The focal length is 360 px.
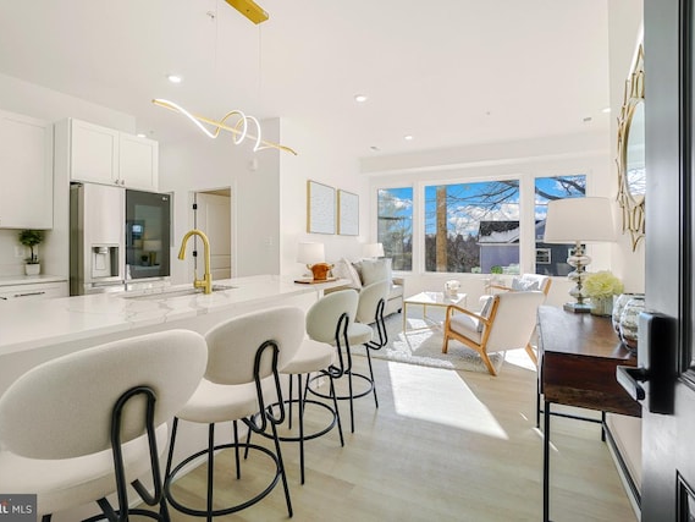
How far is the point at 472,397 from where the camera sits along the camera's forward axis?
9.11 feet

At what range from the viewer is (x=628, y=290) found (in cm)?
192

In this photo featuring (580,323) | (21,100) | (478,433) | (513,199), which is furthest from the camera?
(513,199)

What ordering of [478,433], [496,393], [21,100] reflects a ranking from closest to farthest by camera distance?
[478,433] → [496,393] → [21,100]

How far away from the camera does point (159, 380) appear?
2.96ft

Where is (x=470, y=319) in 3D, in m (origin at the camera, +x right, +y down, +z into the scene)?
(1.26, 0.60, 3.74)

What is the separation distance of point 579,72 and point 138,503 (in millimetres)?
4627

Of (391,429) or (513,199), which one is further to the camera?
(513,199)

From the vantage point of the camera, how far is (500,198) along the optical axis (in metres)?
6.35

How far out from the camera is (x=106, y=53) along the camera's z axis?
3.01 metres

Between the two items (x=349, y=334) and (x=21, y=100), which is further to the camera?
(x=21, y=100)

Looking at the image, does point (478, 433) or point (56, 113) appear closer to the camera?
point (478, 433)

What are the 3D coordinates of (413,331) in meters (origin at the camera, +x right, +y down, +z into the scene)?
(0.86, 0.93, 4.79)

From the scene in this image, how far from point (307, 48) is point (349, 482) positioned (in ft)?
10.3

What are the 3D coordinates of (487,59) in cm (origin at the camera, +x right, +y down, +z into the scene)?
(123, -177, 322)

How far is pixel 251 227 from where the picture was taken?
4.87 meters

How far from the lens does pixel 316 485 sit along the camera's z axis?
5.78 feet

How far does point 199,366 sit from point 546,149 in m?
5.88

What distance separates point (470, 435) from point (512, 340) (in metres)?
1.40

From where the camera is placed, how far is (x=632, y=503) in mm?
1624

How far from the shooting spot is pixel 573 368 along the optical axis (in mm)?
1276

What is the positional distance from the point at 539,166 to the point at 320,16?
4.72 meters

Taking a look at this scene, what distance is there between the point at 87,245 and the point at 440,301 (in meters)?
3.79
